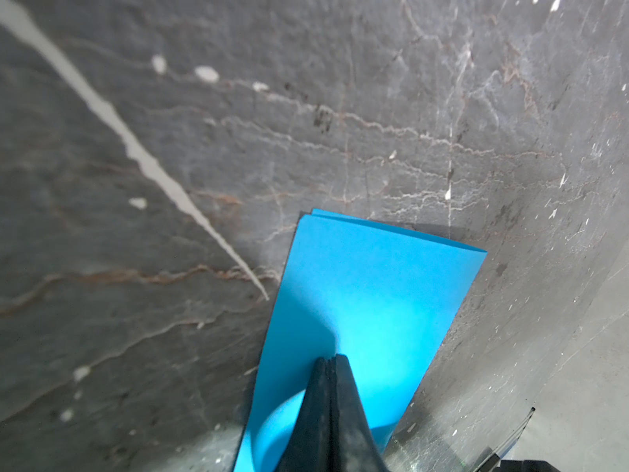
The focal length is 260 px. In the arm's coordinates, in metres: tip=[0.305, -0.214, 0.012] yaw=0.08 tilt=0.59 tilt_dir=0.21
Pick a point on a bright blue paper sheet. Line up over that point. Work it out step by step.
Bright blue paper sheet: at (377, 282)
Where the gripper would land: (323, 368)
Error right in the image ≈ 0.021 m
Error up in the image ≈ 0.029 m
Image right, in the arm's axes = (cos(yaw), sin(yaw)) = (cos(0.08), sin(0.08)) = (0.997, 0.080)
Image up, in the arm's axes = (-sin(yaw), cos(yaw)) = (-0.080, 0.997)
Move = error right × image right + error up × image up = 0.021 × (0.997, 0.080) + 0.029 × (-0.080, 0.997) = (0.019, 0.031) m
Target = tip + move = (0.305, -0.214) + (0.019, 0.031) = (0.324, -0.183) m
Distance to move = √(0.019² + 0.031²) = 0.036 m
Lined up before the move (within 0.02 m)? 0.036 ≥ 0.02, so no
